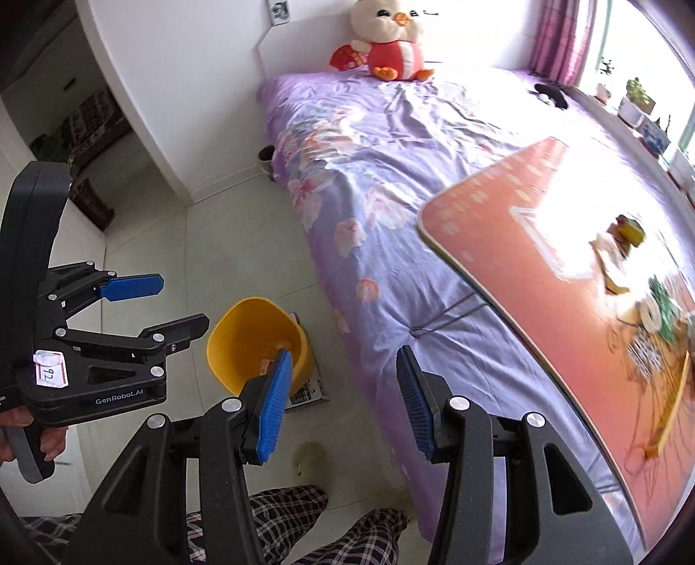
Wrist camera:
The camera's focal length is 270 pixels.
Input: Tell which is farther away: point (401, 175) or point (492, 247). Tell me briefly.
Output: Seen from the camera, of point (401, 175) and point (492, 247) the further one is point (401, 175).
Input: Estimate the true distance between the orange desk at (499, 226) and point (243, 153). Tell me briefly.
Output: distance from the orange desk at (499, 226) to point (243, 153) is roughly 137.3 centimeters
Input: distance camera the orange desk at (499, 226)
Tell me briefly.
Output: The orange desk at (499, 226) lies at roughly 19.3 centimeters from the camera.
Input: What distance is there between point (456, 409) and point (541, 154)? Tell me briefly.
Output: As the crow flies, point (456, 409) to point (541, 154) is 36.9 centimeters.
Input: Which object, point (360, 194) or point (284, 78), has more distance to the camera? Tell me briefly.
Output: Of the two, point (360, 194) and point (284, 78), the farther is point (284, 78).
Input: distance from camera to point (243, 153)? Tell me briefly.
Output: From the lens, point (243, 153) is about 120.0 centimeters away.
